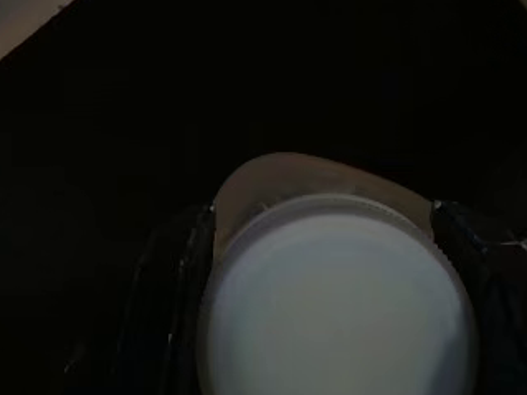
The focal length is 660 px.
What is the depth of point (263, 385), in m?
0.083
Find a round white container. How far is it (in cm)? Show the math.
Pixel: (336, 349)
Endpoints: (201, 309), (476, 346)
Apparent span = sqrt((476 - 201)^2 + (346 - 309)^2) = 277 px
Physical span ≈ 3.5 cm
Distance from the camera = focal length * physical span / apparent span = 660 * 3.5 / 277 = 8.3 cm
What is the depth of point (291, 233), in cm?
8.5
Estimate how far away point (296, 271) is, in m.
0.084
